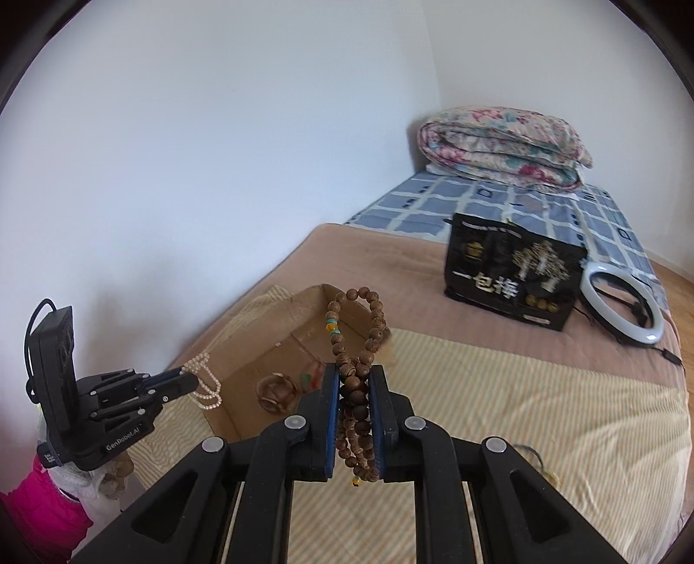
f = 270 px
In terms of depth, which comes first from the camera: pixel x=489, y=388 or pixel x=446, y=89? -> pixel x=489, y=388
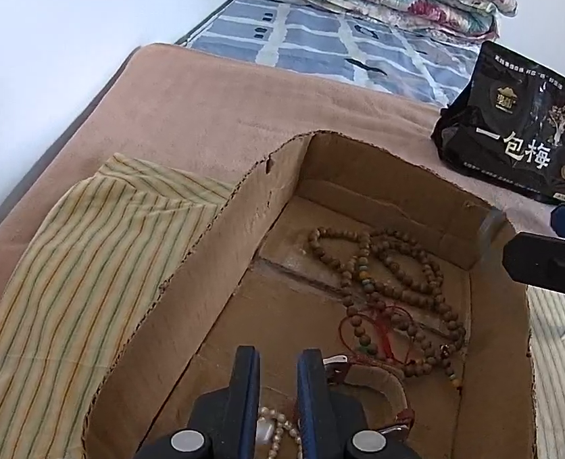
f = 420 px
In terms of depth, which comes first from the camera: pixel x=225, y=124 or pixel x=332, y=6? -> pixel x=225, y=124
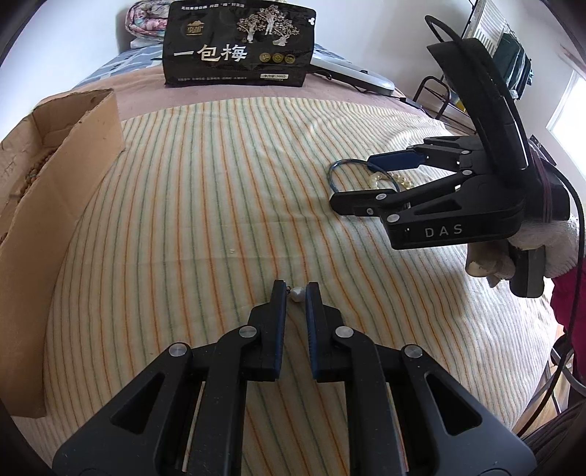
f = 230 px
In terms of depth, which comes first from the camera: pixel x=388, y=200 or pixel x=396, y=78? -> pixel x=388, y=200
